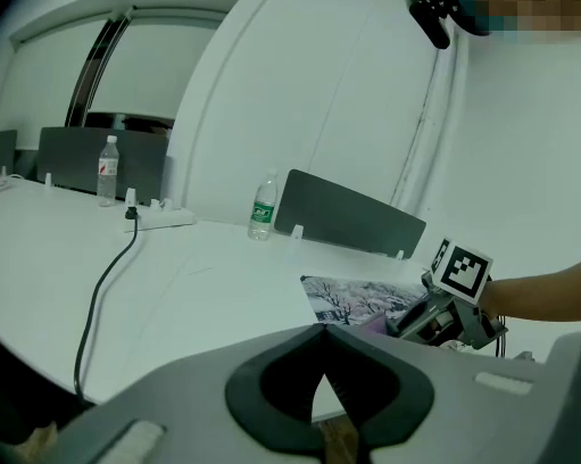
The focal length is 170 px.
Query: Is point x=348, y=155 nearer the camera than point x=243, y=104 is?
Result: No.
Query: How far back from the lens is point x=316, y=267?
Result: I'd estimate 482 mm.
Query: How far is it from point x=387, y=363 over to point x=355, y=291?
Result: Somewhere around 383 mm.
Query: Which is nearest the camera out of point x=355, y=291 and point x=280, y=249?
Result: Point x=355, y=291, I think.
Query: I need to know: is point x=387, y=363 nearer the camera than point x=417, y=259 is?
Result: Yes.
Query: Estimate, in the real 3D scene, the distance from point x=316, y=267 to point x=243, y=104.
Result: It comes to 668 mm.
